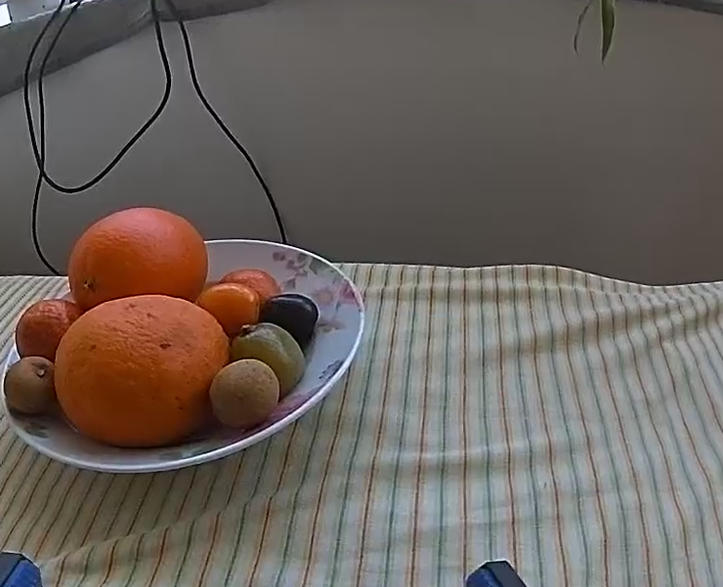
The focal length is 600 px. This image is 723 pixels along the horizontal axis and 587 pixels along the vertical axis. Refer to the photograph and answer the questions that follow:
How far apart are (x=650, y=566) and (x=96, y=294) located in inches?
10.31

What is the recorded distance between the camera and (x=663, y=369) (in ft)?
0.917

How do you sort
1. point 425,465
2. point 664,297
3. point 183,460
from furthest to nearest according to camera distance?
point 664,297 → point 425,465 → point 183,460

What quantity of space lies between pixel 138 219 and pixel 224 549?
0.163 metres

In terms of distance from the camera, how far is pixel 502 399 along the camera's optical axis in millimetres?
268

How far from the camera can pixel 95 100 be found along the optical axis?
510mm

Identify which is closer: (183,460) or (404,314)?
(183,460)

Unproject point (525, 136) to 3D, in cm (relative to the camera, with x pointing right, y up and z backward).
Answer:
(14.6, 14.0, -50.5)

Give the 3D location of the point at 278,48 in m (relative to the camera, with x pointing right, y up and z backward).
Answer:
(-0.062, 0.213, -0.484)

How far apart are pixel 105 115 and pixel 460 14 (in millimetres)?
333

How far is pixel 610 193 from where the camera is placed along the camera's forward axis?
1.708ft

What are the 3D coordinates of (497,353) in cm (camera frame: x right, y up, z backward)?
(6.8, -2.8, -29.4)

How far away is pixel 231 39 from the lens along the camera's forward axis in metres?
0.481

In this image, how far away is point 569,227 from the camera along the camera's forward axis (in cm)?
54.3

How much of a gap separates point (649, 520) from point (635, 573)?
0.027 meters

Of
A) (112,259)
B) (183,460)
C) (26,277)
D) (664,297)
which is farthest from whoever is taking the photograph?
(26,277)

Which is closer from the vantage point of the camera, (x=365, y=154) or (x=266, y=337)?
(x=266, y=337)

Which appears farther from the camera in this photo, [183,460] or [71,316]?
[71,316]

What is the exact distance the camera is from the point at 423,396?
273 mm

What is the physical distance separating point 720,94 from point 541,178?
0.198 m

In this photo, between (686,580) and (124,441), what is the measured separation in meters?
0.224

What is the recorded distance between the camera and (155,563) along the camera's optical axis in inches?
7.73

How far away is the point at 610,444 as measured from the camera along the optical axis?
242 mm
